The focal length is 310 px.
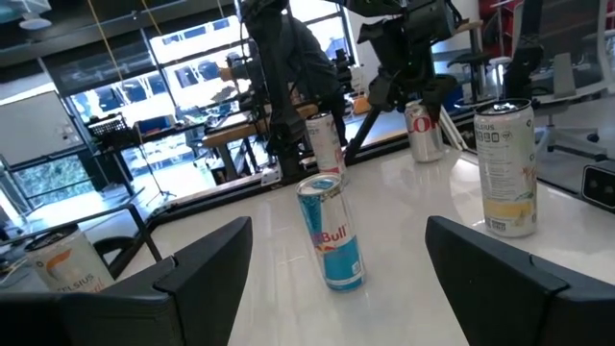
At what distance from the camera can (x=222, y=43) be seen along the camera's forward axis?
374.8 centimetres

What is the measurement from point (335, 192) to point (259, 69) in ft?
1.70

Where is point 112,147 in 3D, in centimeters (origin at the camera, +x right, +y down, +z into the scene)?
(-224.9, -32.4, 350.6)

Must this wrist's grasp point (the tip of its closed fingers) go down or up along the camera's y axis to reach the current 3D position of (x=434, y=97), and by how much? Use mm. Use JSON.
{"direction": "up", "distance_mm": 161}

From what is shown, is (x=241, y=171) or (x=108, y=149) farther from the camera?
(x=108, y=149)

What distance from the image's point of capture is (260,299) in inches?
16.13

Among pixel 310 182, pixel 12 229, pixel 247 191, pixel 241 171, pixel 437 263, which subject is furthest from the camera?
pixel 12 229

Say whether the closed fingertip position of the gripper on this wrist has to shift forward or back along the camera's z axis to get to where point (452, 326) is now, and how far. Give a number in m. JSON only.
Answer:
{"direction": "forward", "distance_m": 0.193}

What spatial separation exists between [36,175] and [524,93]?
15.146 ft

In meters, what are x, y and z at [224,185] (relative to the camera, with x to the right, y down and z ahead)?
(-0.240, 0.025, 0.865)

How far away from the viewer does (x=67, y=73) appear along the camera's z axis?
3.51 metres

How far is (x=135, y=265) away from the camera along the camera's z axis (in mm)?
595

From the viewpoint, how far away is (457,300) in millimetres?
88

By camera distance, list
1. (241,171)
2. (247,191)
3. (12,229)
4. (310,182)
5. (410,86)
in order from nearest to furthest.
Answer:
(310,182)
(410,86)
(247,191)
(241,171)
(12,229)

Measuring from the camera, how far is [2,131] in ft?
11.05

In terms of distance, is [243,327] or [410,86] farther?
[410,86]

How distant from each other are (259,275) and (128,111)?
3.95m

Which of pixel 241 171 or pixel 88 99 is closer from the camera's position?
pixel 241 171

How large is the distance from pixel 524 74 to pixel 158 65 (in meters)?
3.85

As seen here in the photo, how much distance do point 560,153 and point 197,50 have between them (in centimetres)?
377.8

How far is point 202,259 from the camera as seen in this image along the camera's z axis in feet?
0.24

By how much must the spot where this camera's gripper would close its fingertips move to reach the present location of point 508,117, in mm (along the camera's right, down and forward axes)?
(197, -80, 213)

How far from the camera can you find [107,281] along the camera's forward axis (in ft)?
1.27

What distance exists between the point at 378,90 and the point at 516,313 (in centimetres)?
57.5

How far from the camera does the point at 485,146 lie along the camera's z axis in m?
0.35

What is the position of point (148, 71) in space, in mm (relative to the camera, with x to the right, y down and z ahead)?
(-1927, -1241, 3666)

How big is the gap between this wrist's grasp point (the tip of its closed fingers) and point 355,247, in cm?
26.2
